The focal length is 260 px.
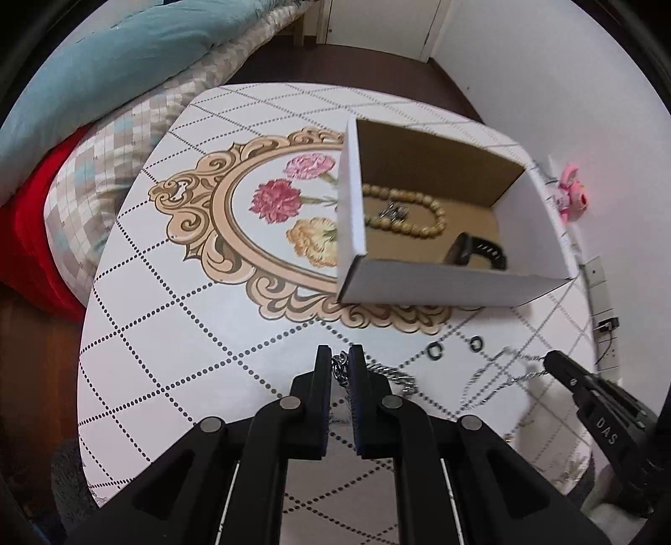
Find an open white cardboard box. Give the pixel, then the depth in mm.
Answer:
[422,287], 150 mm

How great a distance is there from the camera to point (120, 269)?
6.33 inches

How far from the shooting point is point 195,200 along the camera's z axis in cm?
19.4

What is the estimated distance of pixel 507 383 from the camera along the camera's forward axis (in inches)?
6.79

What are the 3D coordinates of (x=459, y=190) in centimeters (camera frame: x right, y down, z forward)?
(11.8, -9.2, 21.8)

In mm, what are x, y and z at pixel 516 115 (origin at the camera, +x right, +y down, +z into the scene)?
(802, -763, 754)

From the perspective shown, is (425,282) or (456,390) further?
(456,390)

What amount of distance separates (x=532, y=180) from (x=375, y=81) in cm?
145.1

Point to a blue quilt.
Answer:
(105, 71)

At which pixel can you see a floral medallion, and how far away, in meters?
(269, 209), 0.199 meters

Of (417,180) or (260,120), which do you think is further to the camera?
(260,120)

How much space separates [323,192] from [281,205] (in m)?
0.038

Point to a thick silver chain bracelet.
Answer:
[391, 375]

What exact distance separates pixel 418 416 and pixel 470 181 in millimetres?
221

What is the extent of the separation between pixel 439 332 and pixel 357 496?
0.135m

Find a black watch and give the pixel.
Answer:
[472, 249]

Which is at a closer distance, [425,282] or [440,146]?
[425,282]

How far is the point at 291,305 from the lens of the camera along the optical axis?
0.174 m

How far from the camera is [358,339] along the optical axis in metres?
0.171

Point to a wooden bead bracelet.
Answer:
(419,229)

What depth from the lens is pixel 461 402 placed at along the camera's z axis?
0.536 ft

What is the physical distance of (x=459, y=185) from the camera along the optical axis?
8.37 inches

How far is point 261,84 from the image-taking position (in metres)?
0.278
